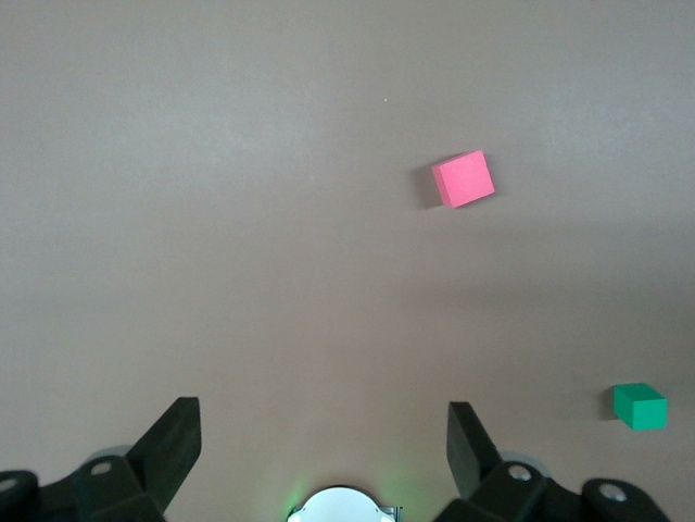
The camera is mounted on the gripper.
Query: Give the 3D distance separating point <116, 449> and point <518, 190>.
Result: roughly 0.741 meters
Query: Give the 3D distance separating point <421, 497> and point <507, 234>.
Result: roughly 0.473 meters
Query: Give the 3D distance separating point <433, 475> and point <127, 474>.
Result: roughly 0.715 meters
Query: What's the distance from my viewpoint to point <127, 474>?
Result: Around 0.103 meters.
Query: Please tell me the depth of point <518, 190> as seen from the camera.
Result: 0.613 meters from the camera.
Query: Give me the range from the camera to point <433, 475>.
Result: Roughly 0.717 meters.
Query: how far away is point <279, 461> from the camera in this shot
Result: Roughly 0.719 meters from the viewpoint.
